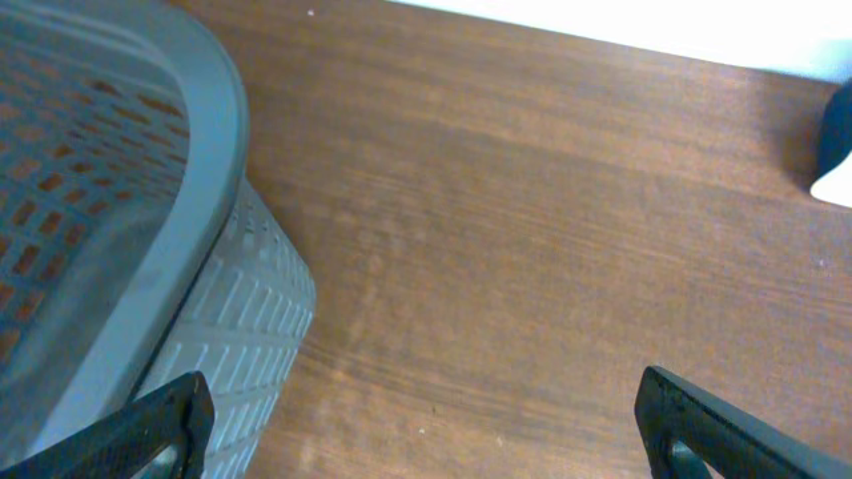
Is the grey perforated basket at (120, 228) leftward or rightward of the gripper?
Left for the grey perforated basket at (120, 228).
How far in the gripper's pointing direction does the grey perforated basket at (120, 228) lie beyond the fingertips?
11.9in more.
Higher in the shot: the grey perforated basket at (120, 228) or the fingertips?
In the shot, the grey perforated basket at (120, 228) appears higher than the fingertips.
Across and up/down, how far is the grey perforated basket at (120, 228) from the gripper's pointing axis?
Shift 11.6in left and 3.8in down.
